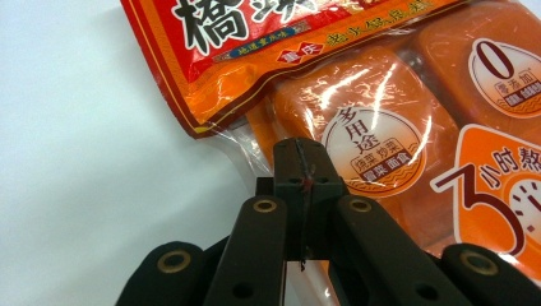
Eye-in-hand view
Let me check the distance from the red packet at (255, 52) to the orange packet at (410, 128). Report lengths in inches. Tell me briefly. Best guess: 2.7 in.
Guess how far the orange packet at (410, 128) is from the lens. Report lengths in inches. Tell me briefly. 4.2 in or so.
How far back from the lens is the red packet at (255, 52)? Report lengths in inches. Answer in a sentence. I'd say 4.6 in.
